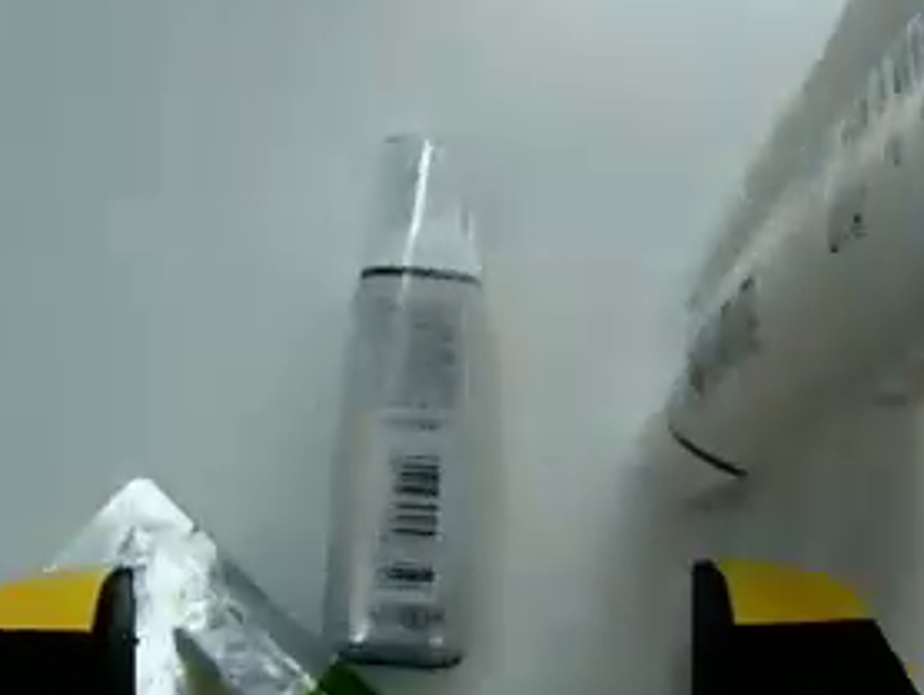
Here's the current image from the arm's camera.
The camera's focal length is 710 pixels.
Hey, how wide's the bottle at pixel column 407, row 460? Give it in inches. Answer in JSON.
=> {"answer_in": 1.0}
